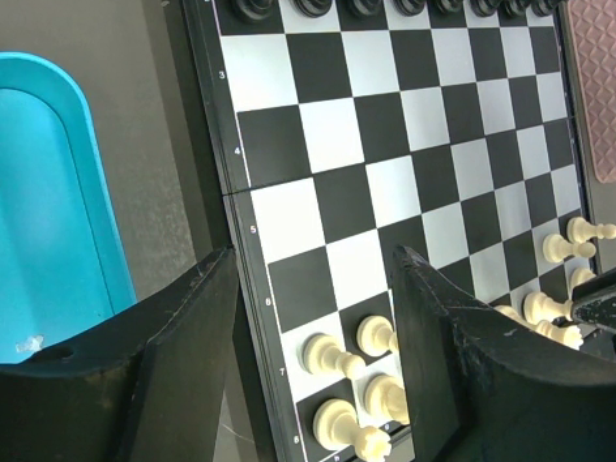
Compared with the jaws, the blue plastic tray near 5,260 is further to the left in the image.
Horizontally in the image, the blue plastic tray near 5,260 is, relative to the board near 368,136, to the left.
The answer for where the blue plastic tray near 5,260 is vertically in the image relative to the board near 368,136 is down.
